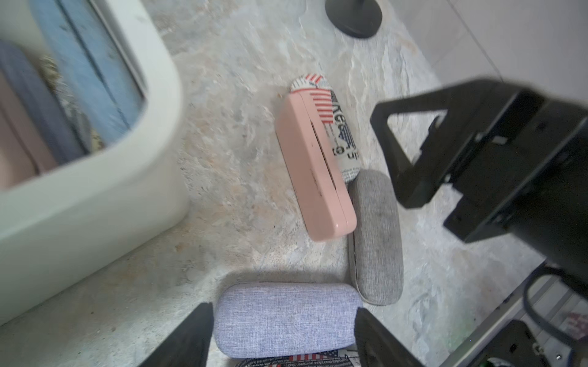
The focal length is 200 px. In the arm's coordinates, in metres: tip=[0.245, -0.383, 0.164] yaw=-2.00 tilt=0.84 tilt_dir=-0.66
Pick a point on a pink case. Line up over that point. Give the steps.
Pink case: at (325, 204)
Spot straight below the gripper: (256, 288)
Error right in the image ≈ 0.063 m
Error up in the image ≈ 0.076 m
Image right, in the arm's axes = (cos(yaw), sin(yaw)) = (cos(-2.00), sin(-2.00)) = (-0.416, -0.909)
Image up, in the arm's axes = (-sin(yaw), cos(yaw)) = (0.909, -0.416)
Move = error right × image right + error up × image up = 0.063 × (-0.416, -0.909) + 0.076 × (0.909, -0.416) = (0.043, -0.089) m
Target = tip + move = (0.245, -0.383) + (0.043, -0.089) = (0.288, -0.472) m
Length of the move = √(0.043² + (-0.089)²) = 0.099 m
Lined up before the move (within 0.02 m)? 0.099 ≥ 0.02, so no
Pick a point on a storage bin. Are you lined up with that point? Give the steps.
Storage bin: at (80, 214)
Spot straight below the gripper: (256, 288)
Error right in the image ≈ -0.079 m
Error up in the image ≈ 0.034 m
Image right, in the arm's axes = (cos(yaw), sin(yaw)) = (cos(-2.00), sin(-2.00)) = (-0.416, -0.909)
Image up, in the arm's axes = (-sin(yaw), cos(yaw)) = (0.909, -0.416)
Move = error right × image right + error up × image up = -0.079 × (-0.416, -0.909) + 0.034 × (0.909, -0.416) = (0.064, 0.058) m
Target = tip + move = (0.245, -0.383) + (0.064, 0.058) = (0.309, -0.325) m
Length of the move = √(0.064² + 0.058²) = 0.086 m
Lined up (within 0.02 m)? 0.086 ≥ 0.02, so no
